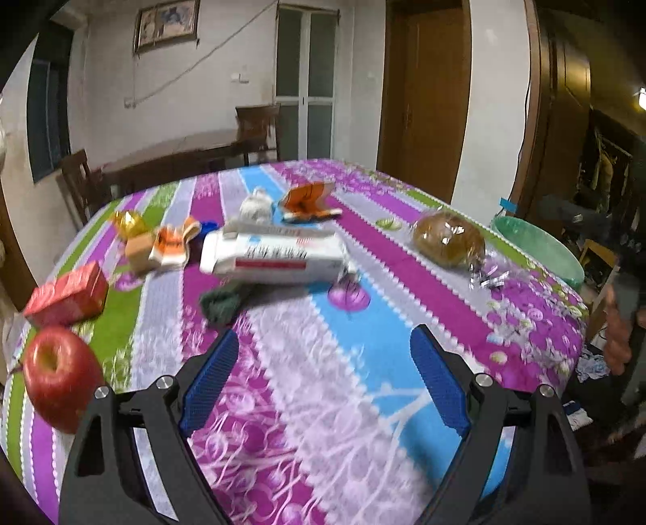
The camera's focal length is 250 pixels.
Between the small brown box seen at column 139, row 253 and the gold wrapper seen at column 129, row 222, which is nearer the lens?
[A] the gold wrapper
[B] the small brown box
[B]
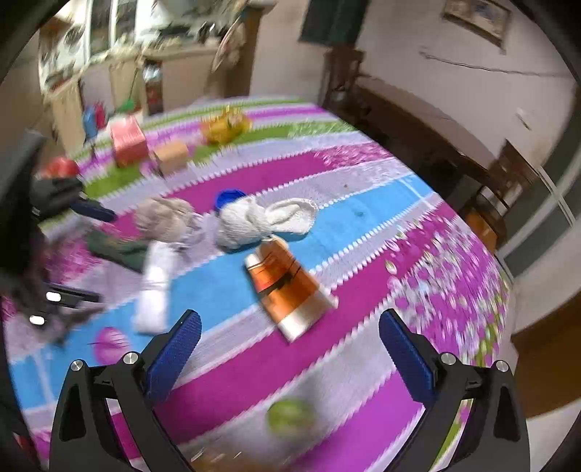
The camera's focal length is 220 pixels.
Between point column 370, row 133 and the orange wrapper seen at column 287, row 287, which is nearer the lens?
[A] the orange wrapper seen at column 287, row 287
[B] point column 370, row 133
[A]
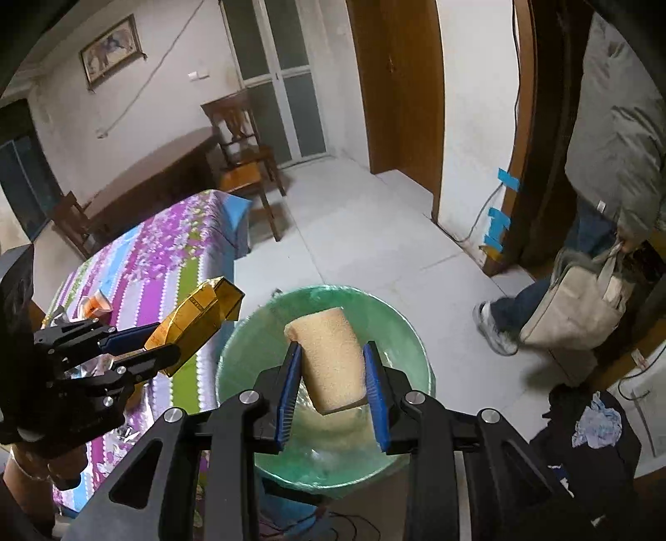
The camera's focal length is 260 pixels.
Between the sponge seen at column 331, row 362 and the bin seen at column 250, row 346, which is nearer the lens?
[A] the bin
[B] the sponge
[B]
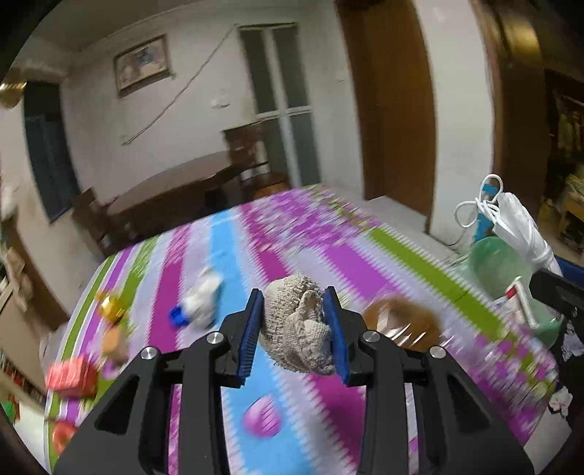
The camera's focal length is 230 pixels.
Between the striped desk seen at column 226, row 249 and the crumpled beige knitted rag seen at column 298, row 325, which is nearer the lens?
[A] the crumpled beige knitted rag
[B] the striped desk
[A]
